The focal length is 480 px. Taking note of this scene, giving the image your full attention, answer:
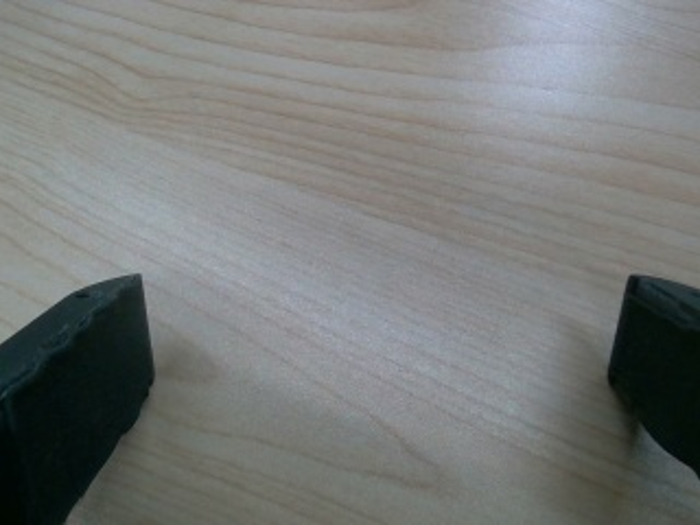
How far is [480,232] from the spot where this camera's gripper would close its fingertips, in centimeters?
2.9

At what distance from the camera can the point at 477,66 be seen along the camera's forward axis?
0.137m

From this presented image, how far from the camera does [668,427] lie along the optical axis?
0.075 m

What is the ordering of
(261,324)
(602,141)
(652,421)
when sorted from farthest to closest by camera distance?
(602,141)
(261,324)
(652,421)

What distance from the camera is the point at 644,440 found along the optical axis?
0.094 metres

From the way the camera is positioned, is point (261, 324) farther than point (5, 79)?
No

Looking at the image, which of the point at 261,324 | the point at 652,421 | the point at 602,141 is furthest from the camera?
the point at 602,141

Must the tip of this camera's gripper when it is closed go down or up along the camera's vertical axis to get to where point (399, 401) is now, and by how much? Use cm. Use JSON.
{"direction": "down", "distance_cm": 2.0}

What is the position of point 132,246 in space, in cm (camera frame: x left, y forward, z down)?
(5.1, 11.0, -0.4)

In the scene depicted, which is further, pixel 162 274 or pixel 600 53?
pixel 600 53

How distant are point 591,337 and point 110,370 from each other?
94 mm

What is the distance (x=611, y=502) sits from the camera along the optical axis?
8.9 cm

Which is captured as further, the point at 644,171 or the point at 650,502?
the point at 644,171

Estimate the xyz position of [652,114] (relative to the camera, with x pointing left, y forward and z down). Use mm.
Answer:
(-83, 131, -40)

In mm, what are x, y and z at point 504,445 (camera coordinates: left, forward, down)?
(-30, 93, 36)

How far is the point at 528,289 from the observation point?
0.353 feet

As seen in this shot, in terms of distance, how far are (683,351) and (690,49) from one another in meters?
0.116

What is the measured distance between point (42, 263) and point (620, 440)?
0.130 m

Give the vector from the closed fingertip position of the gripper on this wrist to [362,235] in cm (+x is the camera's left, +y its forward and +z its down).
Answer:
(0.4, 0.0, -1.5)

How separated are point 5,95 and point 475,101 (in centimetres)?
13.1

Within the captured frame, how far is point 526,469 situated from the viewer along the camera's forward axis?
0.091 meters

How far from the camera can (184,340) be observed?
101 mm

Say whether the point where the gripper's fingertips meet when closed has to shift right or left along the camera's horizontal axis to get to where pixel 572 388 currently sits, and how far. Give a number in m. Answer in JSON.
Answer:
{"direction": "right", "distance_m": 0.039}

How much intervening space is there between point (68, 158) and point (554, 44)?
0.460ft

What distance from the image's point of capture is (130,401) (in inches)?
3.13

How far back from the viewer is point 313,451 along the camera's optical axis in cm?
9.2

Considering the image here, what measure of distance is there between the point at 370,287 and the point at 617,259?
5.8 centimetres
